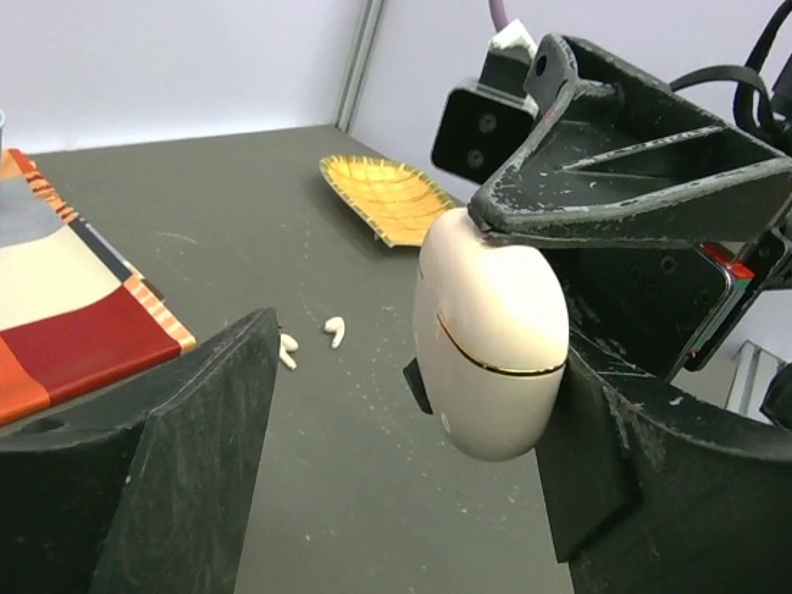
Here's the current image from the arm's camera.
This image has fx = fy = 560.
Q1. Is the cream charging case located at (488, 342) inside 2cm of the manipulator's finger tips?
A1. No

